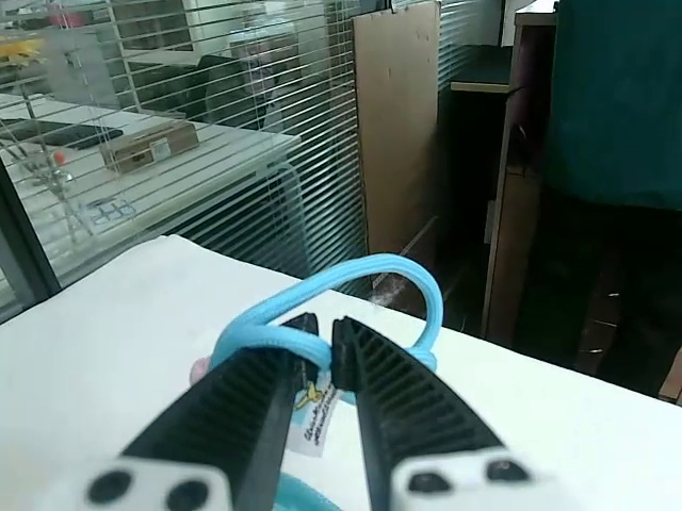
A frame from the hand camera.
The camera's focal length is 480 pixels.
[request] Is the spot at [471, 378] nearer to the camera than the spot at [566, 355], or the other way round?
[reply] The spot at [471, 378].
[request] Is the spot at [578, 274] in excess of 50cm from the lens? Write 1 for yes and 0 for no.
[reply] 1
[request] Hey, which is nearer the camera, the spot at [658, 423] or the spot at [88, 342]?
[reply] The spot at [658, 423].
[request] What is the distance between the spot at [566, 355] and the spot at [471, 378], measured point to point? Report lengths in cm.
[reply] 80.1cm.
